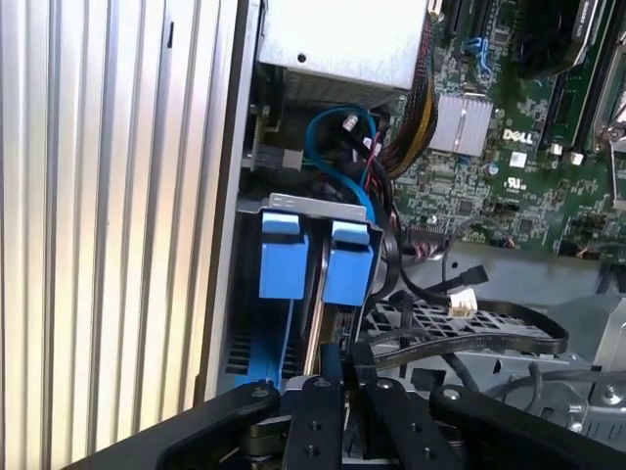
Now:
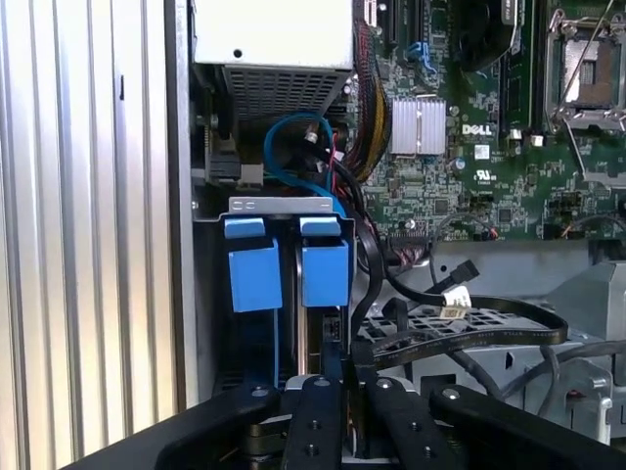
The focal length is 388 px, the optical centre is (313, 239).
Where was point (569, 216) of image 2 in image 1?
[589, 237]
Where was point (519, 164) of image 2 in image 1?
[553, 178]
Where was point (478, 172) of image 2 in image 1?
[509, 180]
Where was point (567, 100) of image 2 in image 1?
[618, 120]
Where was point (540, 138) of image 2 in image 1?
[580, 157]
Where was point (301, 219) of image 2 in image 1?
[334, 223]
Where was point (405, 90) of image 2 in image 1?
[454, 85]
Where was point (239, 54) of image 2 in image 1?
[303, 59]
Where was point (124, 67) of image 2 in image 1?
[176, 14]
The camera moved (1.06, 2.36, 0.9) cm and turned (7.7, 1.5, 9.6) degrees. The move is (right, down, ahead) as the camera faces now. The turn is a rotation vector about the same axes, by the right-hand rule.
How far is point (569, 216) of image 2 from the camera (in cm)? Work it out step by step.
Match in image 1: (589, 237)
Lens distortion: small
Without the rotation = (589, 237) rotated by (-7.7, -1.5, -9.6) degrees = (574, 244)
Parallax in y = 244 − 216 = 28 px
Pixels from centre = 244 − 239 = 5 px
Depth = (focal length × move down − pixels from centre × move ahead) ÷ parallax = (388 × 2.36 − 5 × 0.9) ÷ 28 = (915.68 − 4.5) ÷ 28 = 911.18 ÷ 28 = 32.5 cm
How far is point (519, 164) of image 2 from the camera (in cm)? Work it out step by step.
Match in image 1: (553, 178)
Lens distortion: small
Without the rotation = (553, 178) rotated by (-7.7, -1.5, -9.6) degrees = (526, 194)
Parallax in y = 194 − 164 = 30 px
Pixels from centre = 194 − 239 = -45 px
Depth = (focal length × move down − pixels from centre × move ahead) ÷ parallax = (388 × 2.36 − (-45) × 0.9) ÷ 30 = (915.68 − (-40.5)) ÷ 30 = 956.18 ÷ 30 = 31.9 cm
